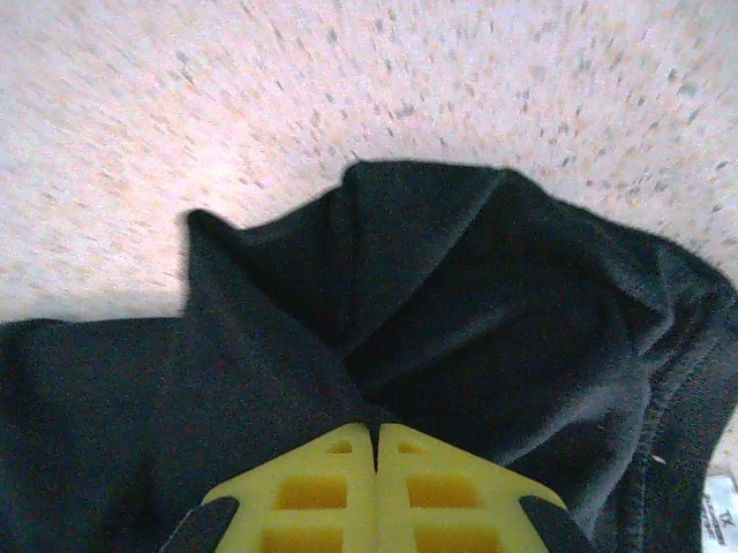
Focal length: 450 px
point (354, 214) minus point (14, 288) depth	-0.056 m
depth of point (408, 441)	0.081 m
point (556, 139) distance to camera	0.169 m
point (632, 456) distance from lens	0.145 m
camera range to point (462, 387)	0.152 m
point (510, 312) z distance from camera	0.153 m
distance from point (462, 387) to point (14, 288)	0.225 m
